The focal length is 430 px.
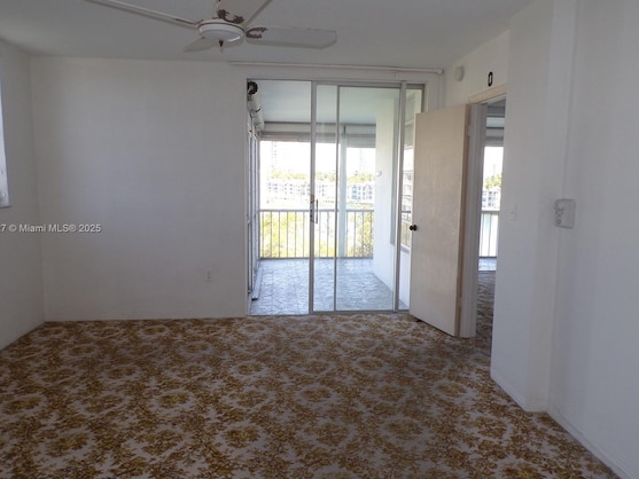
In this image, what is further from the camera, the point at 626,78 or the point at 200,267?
the point at 200,267

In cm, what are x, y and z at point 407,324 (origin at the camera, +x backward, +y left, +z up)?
(-437, -90, -86)

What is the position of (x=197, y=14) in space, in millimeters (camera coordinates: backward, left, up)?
(-2983, 854, 1585)

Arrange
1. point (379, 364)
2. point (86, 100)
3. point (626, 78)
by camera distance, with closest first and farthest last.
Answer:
point (626, 78), point (379, 364), point (86, 100)

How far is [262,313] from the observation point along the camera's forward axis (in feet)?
15.5

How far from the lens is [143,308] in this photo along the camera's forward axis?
14.7 feet

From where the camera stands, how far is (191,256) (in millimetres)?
4456

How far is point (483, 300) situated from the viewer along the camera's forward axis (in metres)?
5.29

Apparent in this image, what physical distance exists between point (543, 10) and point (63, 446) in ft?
12.2

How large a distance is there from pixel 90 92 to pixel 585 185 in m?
4.27

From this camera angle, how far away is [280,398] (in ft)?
9.58

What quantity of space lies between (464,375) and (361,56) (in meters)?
2.90

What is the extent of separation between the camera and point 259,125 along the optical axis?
6677mm

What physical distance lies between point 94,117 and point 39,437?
296 cm

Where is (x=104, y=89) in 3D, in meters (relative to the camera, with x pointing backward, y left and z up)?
(-4.17, 2.09, 1.46)

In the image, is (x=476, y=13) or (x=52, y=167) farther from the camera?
(x=52, y=167)

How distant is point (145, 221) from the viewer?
14.4 feet

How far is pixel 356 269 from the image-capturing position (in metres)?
4.78

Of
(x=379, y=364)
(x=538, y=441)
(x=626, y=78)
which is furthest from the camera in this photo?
(x=379, y=364)

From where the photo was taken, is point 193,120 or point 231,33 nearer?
point 231,33

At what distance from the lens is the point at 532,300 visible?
268 centimetres

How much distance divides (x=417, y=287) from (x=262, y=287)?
2.27m

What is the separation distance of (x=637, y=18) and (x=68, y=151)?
4555 millimetres
